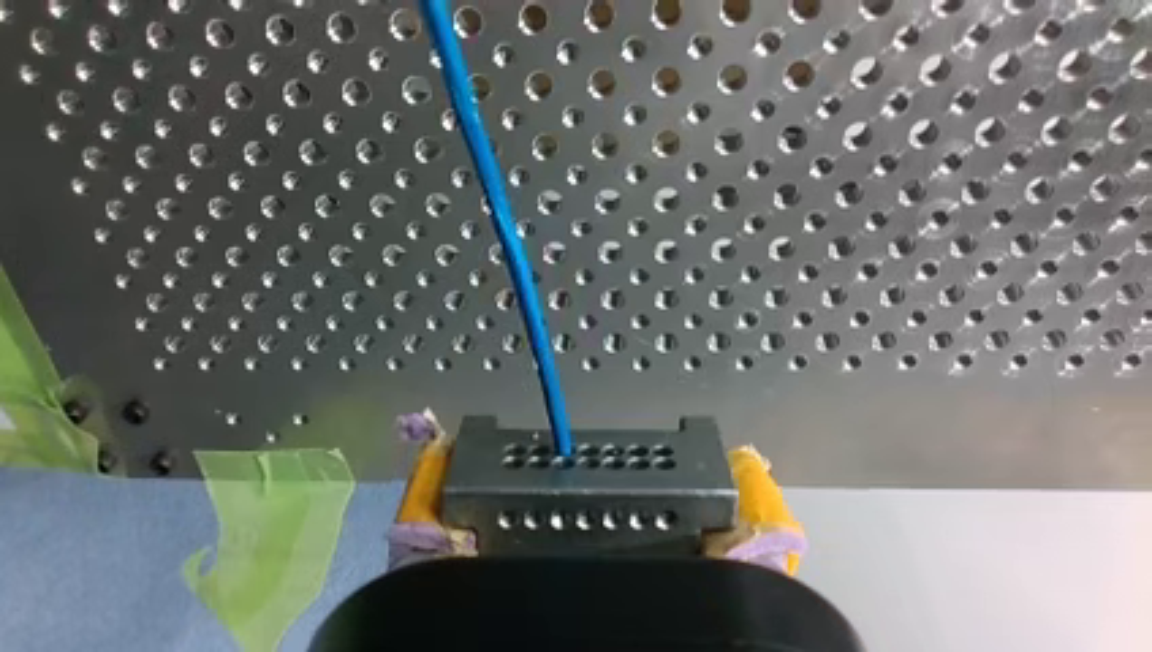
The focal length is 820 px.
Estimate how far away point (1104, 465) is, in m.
0.332
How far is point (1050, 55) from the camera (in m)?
0.241
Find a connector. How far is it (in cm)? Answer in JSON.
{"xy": [585, 471], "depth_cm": 12.8}
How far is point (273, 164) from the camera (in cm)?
28.3
